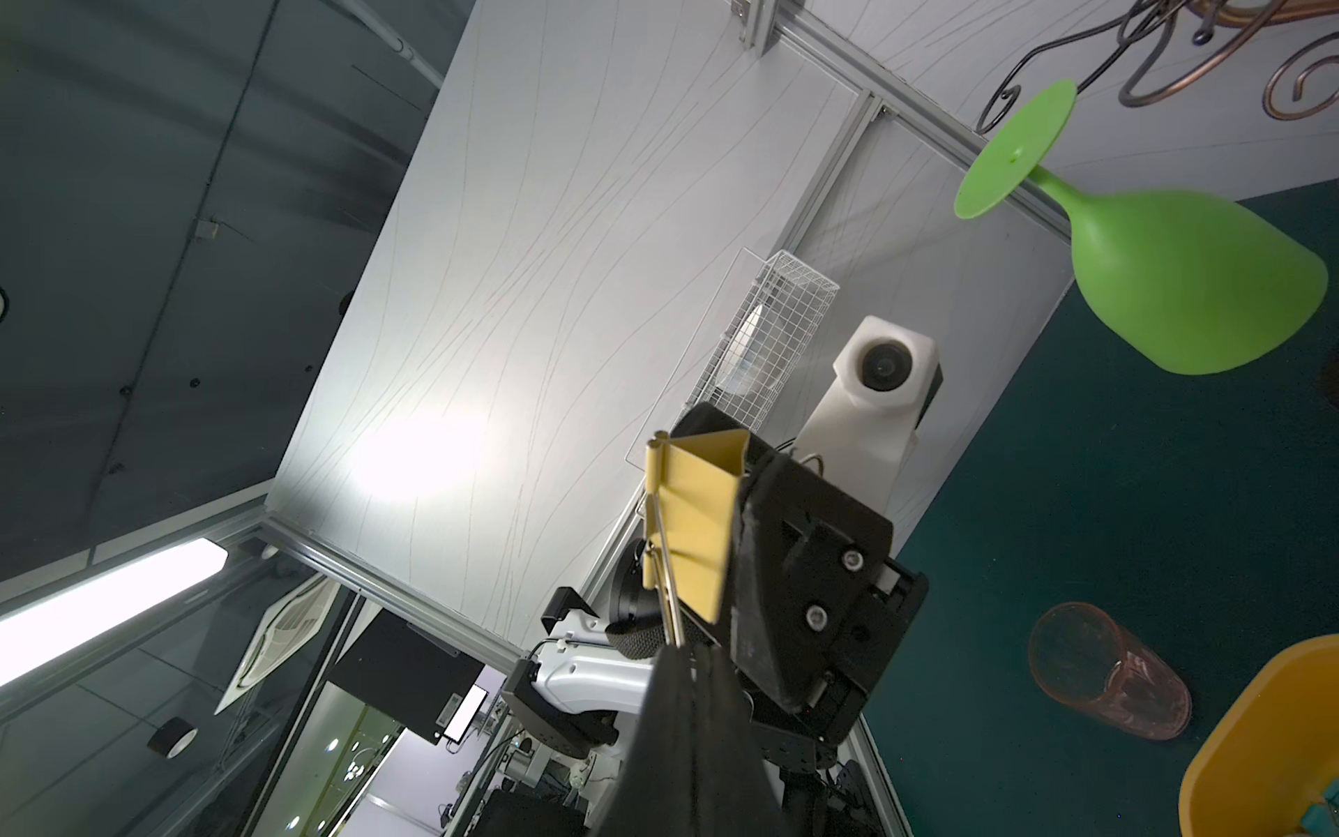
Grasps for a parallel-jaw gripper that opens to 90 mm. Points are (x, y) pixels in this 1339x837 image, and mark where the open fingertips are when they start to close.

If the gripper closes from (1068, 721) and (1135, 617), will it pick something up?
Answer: Yes

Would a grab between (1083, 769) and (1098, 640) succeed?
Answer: No

